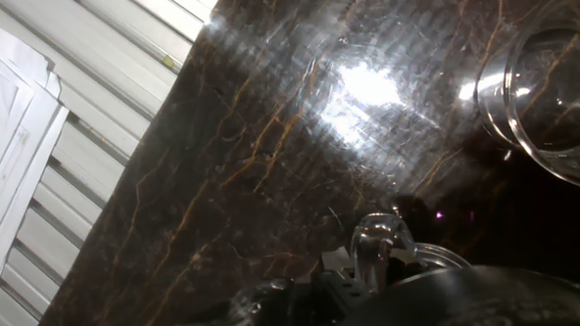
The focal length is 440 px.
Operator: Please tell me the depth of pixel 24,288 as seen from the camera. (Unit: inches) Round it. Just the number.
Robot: 16
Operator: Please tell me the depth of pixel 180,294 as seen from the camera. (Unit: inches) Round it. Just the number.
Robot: 14
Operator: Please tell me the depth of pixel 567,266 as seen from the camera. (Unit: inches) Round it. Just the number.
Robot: 11
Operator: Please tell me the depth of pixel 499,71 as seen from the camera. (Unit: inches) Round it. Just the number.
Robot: 11
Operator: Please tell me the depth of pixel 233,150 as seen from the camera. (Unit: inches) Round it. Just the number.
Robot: 13
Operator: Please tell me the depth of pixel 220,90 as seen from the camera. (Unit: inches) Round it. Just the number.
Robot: 13
